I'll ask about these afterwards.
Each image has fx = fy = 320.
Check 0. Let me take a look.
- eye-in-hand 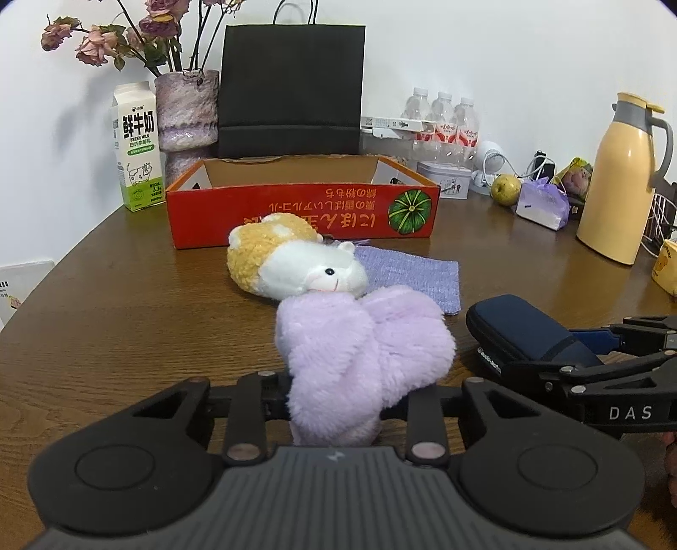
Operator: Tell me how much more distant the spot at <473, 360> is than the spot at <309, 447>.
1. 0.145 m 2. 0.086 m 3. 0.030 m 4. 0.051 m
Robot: 1.
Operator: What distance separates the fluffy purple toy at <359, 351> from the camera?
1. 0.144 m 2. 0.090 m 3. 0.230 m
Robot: 2.
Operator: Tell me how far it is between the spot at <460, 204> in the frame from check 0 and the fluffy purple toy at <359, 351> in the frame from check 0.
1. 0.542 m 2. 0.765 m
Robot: 1.
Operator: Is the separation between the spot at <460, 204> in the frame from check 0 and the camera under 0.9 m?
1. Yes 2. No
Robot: 1.
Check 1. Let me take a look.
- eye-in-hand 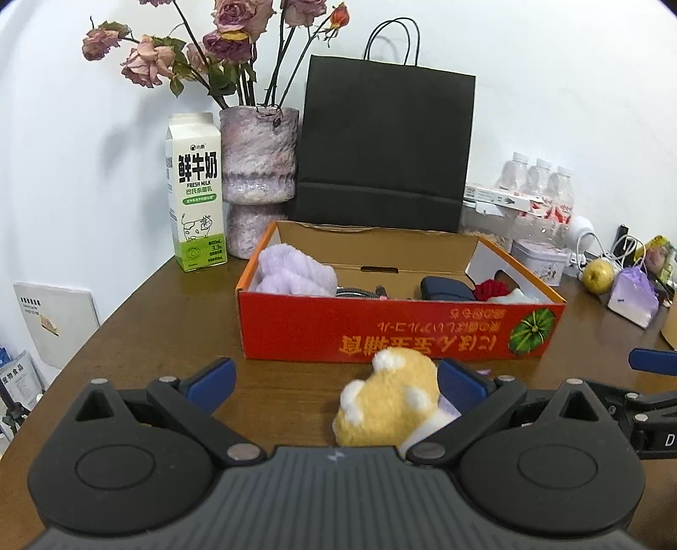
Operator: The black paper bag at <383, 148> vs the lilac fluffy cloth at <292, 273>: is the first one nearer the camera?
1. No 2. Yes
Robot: 1.
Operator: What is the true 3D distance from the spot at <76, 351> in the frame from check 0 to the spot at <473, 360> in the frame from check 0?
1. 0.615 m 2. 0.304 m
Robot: 2.
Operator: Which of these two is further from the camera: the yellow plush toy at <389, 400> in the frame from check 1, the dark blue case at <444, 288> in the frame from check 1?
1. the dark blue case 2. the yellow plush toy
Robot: 1.
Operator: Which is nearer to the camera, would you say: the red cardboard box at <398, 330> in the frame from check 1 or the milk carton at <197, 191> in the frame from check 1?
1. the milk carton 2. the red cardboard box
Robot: 2.
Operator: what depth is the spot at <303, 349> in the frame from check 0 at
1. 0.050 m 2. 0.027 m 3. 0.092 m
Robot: 3.
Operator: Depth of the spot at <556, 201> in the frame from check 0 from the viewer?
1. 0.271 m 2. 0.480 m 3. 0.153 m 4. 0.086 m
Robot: 2.
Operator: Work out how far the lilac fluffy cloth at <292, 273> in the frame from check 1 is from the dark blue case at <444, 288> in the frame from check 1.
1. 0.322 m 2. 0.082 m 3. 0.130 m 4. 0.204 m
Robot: 4.
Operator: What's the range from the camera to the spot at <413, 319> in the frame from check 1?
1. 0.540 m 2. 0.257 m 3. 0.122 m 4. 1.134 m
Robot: 2.
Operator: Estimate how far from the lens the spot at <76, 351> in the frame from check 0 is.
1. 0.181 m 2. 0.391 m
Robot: 1.
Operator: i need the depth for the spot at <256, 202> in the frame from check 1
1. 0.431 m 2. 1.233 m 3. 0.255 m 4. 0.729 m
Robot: 1.
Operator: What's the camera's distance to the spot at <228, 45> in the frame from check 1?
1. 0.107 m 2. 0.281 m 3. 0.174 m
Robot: 2.
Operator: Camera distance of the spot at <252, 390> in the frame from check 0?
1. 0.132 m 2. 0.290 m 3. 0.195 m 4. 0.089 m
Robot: 4.
